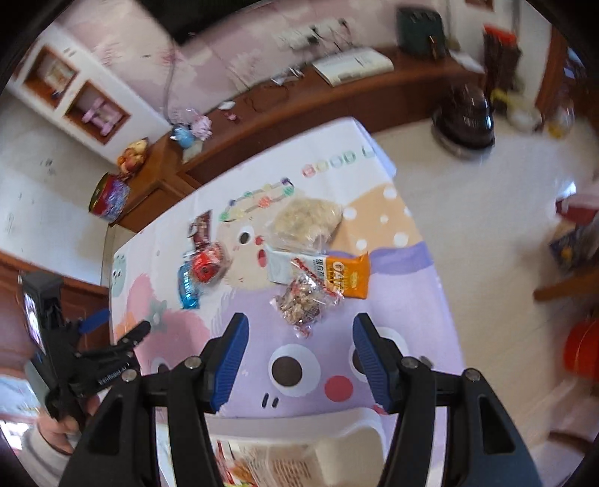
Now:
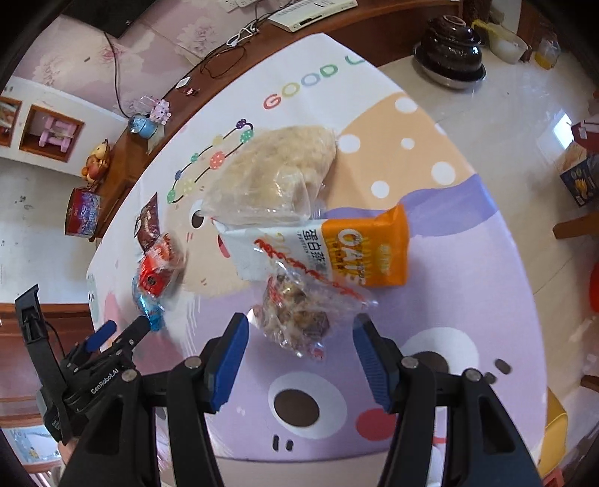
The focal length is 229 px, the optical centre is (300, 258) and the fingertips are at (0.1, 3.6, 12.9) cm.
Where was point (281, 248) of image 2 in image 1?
[302, 266]
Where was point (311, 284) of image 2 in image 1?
[316, 287]
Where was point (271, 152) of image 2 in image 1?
[307, 215]
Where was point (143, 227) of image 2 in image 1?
[198, 232]
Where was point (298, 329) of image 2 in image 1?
[302, 310]
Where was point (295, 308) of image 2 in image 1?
[305, 297]
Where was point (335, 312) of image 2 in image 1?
[324, 304]
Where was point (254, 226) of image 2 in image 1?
[288, 251]
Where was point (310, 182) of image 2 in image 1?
[323, 235]
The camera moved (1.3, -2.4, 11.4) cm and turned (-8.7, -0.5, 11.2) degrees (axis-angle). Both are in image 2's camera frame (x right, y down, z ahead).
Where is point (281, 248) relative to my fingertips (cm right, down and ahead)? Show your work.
Same point in image 1: (302, 266)
Lens distortion: small
With the camera's turn undone = (302, 266) rotated by (8.7, 0.5, -11.2) degrees = (302, 231)
Disparity in x = 302 − 281 = 21 px
Pixels from centre = 302 − 300 = 2 px
Depth = (focal length × move right − pixels from centre × move ahead) / disparity = (229 × 1.3 − 2 × 11.4) / 21 = (297.7 − 22.8) / 21 = 274.9 / 21 = 13.1 cm
Right of the camera = (x − centre x) × depth / focal length = (281 − 300) × 13.1 / 229 = -1.1 cm
Down from the camera = (y − centre y) × depth / focal length = (248 − 258) × 13.1 / 229 = -0.6 cm
Offset = (right, down, depth) − fingertips = (-1.1, -0.6, 13.1) − (0.1, 3.6, 12.9) = (-1.2, -4.2, 0.2) cm
Between the fingers? no
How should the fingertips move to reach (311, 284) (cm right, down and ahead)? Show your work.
Same point in image 1: (316, 287)
Lens distortion: small
With the camera's turn undone = (316, 287) rotated by (8.7, 0.5, -11.2) degrees = (320, 248)
Disparity in y = 248 − 284 = -36 px
Pixels from centre = 248 − 258 = -10 px
Depth = (focal length × move down − pixels from centre × move ahead) / disparity = (229 × (-2.4) − (-10) × 11.4) / (-36) = (-549.6 − (-114)) / (-36) = -435.6 / (-36) = 12.1 cm
Right of the camera = (x − centre x) × depth / focal length = (311 − 300) × 12.1 / 229 = 0.6 cm
Down from the camera = (y − centre y) × depth / focal length = (284 − 258) × 12.1 / 229 = 1.4 cm
Offset = (right, down, depth) − fingertips = (0.6, 1.4, 12.1) − (0.1, 3.6, 12.9) = (0.5, -2.2, -0.8) cm
Between the fingers? no
